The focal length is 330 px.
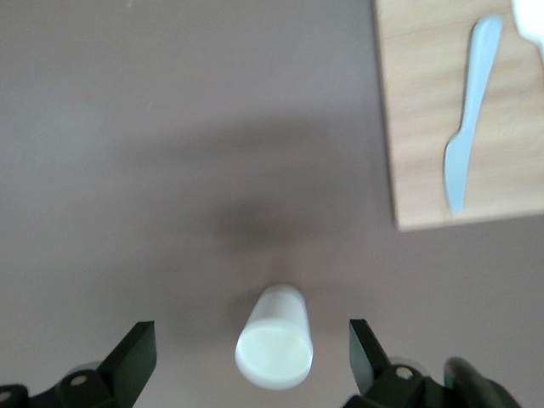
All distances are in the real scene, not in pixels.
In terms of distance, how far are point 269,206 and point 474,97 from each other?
225 millimetres

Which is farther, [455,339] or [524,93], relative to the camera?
[455,339]

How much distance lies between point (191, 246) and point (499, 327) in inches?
14.67

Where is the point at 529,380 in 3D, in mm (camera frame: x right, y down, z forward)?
(309, 212, 396)

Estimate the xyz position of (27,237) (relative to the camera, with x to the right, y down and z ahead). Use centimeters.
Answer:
(-31.2, 4.1, 41.3)

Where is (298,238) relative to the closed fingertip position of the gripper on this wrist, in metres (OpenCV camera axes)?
(0.039, -0.022, 0.210)

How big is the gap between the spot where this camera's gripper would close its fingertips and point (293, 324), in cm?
17.6

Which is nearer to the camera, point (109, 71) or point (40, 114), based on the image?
point (109, 71)

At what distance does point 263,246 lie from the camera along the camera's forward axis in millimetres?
381

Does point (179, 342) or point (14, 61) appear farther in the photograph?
point (179, 342)

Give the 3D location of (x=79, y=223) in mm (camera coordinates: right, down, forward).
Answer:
(-237, 23, 398)

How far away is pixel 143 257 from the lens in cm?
40.3

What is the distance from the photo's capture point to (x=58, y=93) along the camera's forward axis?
0.352 meters

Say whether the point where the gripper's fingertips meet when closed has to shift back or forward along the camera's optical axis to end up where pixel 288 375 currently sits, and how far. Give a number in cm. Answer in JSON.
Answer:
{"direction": "forward", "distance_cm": 16.4}

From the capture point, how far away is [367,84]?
12.47 inches

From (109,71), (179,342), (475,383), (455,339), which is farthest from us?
(179,342)

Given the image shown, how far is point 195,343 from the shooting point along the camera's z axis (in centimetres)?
43.4

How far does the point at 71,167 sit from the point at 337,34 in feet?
1.062

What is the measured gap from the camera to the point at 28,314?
1.480ft

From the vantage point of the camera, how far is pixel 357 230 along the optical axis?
36.3cm

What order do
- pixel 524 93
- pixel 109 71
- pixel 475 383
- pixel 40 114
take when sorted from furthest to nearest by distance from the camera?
pixel 40 114 > pixel 109 71 > pixel 524 93 > pixel 475 383

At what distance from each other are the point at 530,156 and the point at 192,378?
0.480 metres

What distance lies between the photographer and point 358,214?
35.7 cm

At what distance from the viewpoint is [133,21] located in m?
0.322

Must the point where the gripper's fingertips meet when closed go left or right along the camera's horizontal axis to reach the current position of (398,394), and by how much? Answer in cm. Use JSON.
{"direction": "right", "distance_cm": 4.7}

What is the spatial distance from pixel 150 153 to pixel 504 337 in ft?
1.504

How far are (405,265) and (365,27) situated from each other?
0.820ft
